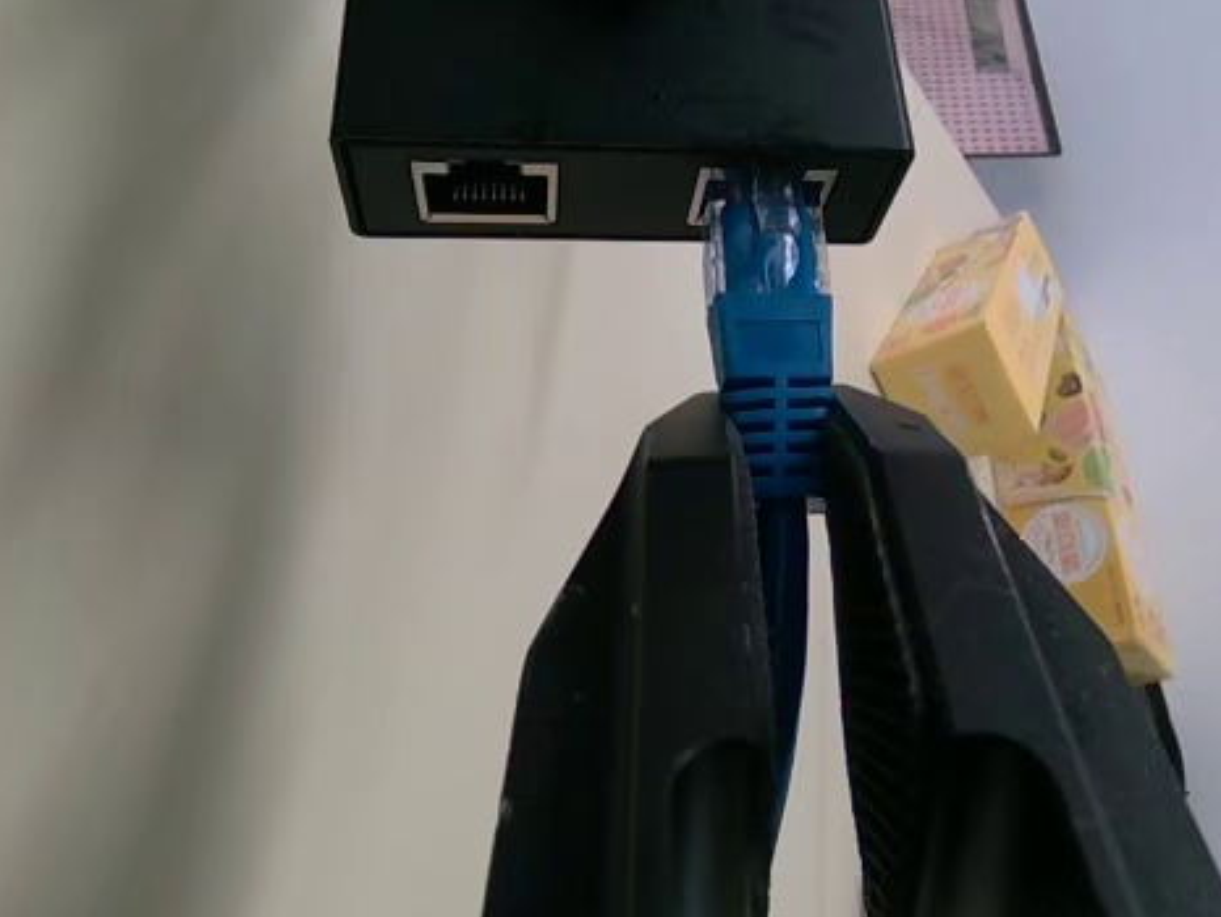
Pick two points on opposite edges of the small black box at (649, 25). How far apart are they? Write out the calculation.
Physical size ≈ 6.2 cm
Endpoints: (346, 20), (888, 29)
Size in the image = √((888 − 346)² + (29 − 20)²) = 542 px
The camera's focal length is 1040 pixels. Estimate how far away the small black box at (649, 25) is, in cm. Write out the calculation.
Depth = focal length × physical size / size in the image = 1040 × 6.2 / 542 = 11.9 cm
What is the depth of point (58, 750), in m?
0.15
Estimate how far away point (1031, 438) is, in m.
0.48
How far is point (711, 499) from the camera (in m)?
0.07
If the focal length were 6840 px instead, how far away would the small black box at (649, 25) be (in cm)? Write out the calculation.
Depth = focal length × physical size / size in the image = 6840 × 6.2 / 542 = 78.2 cm
